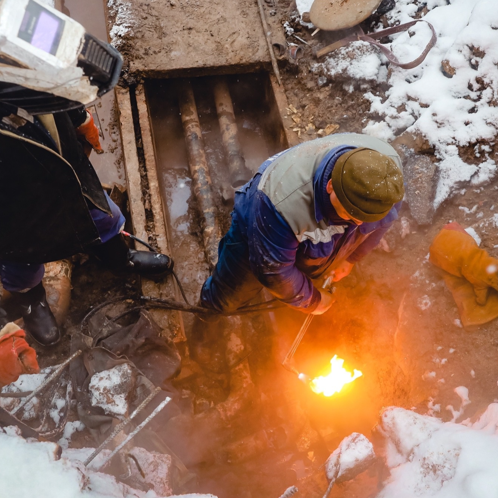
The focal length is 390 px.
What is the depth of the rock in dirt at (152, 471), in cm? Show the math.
Edge pixels: (157, 452), (157, 495)
Real size ≈ 25.3 cm
Size in pixels = 495 − 452 = 43 px
Depth = focal length × real size ÷ size in pixels = 390 × 25.3 ÷ 43 = 229.5 cm
